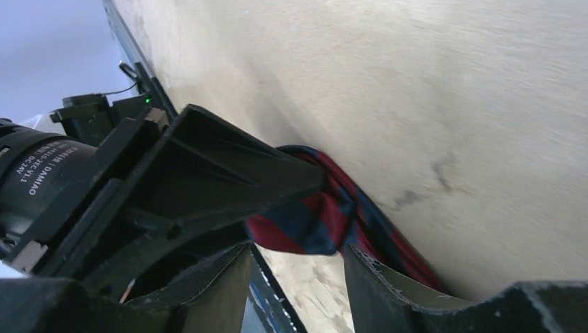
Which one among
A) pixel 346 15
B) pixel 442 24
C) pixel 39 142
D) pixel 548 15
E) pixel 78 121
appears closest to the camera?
pixel 548 15

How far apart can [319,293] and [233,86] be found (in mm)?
185

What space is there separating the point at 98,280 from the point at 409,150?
127 mm

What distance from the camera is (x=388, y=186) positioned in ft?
0.462

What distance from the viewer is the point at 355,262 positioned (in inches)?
4.56

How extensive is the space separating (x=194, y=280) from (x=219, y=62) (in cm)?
21.0

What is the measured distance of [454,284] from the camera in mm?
127

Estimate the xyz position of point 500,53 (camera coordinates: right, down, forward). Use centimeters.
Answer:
(5.9, -3.2, 8.5)

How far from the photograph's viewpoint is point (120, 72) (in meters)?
0.761

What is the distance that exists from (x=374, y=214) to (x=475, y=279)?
0.167 ft

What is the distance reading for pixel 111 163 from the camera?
0.443 ft

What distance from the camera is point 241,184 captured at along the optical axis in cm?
15.4

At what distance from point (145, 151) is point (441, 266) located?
15.1 cm

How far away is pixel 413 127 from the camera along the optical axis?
118mm

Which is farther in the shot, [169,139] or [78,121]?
[78,121]

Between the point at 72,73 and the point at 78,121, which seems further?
the point at 72,73

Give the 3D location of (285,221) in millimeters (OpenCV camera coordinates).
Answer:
(-5, 32, 175)

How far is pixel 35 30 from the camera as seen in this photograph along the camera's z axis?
0.609m

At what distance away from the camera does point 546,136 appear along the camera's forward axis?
0.082 metres

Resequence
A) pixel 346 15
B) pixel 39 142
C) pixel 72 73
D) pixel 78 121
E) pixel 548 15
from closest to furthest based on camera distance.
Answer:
pixel 548 15 → pixel 346 15 → pixel 39 142 → pixel 78 121 → pixel 72 73

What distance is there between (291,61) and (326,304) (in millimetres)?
189

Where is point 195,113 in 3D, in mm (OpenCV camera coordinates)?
(-50, -27, 156)
